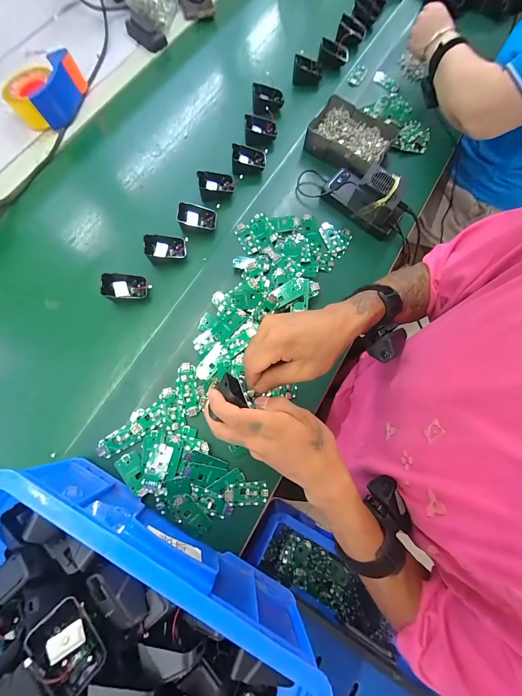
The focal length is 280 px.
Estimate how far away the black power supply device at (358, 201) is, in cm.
50.9
